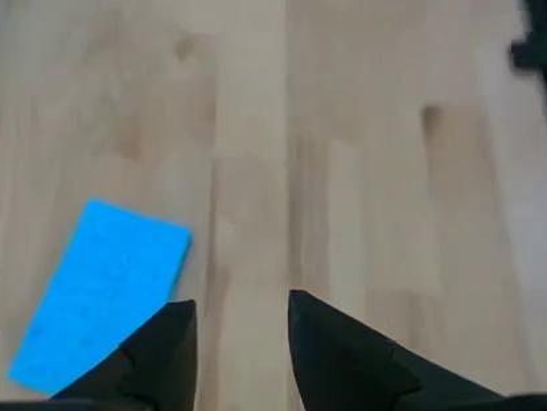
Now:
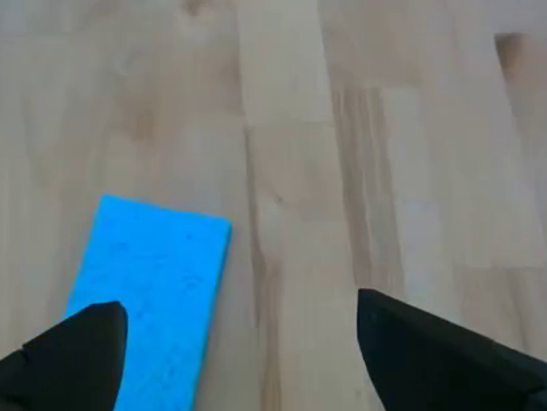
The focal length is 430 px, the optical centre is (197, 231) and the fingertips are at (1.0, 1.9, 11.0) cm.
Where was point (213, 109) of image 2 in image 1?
[189, 139]
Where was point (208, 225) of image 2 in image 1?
[171, 233]
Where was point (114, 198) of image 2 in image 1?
[98, 204]
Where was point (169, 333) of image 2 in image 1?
[127, 319]
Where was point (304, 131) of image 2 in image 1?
[262, 168]
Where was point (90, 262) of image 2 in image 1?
[71, 255]
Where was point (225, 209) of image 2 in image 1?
[187, 222]
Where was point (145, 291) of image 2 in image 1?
[115, 283]
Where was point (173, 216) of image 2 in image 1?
[145, 223]
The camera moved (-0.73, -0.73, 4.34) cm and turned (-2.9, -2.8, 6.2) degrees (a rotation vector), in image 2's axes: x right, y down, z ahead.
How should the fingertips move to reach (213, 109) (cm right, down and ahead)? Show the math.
Same point in image 1: (189, 139)
Lens distortion: small
Without the rotation = (189, 139) rotated by (2.9, 2.8, -6.2) degrees = (199, 116)
Disparity in x = 199 - 213 = -14 px
Pixels from centre = 199 - 197 = 2 px
Depth = (focal length * move right - pixels from centre * move ahead) / disparity = (430 * (-0.73) - 2 * 4.34) / (-14) = (-313.9 - 8.68) / (-14) = -322.58 / (-14) = 23.0 cm
Right of the camera = (x - centre x) * depth / focal length = (213 - 197) * 23.0 / 430 = 0.9 cm
Down from the camera = (y - centre y) * depth / focal length = (109 - 231) * 23.0 / 430 = -6.5 cm
From the fingertips = (right, down, depth) - fingertips = (0.9, -6.5, 23.0) - (1.0, 1.9, 11.0) = (-0.1, -8.4, 12.0) cm
Would closing now pinch that exact spot? no
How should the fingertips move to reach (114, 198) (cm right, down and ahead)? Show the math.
Same point in image 1: (98, 204)
Lens distortion: small
Without the rotation = (98, 204) rotated by (2.9, 2.8, -6.2) degrees = (116, 192)
Disparity in y = 192 - 198 = -6 px, too small to triangulate
Depth by eye ≈ 19.5 cm
Right of the camera = (x - centre x) * depth / focal length = (114 - 197) * 19.5 / 430 = -3.8 cm
Down from the camera = (y - centre y) * depth / focal length = (198 - 231) * 19.5 / 430 = -1.5 cm
From the fingertips = (right, down, depth) - fingertips = (-3.8, -1.5, 19.5) - (1.0, 1.9, 11.0) = (-4.8, -3.4, 8.5) cm
Would closing now pinch that exact spot? no
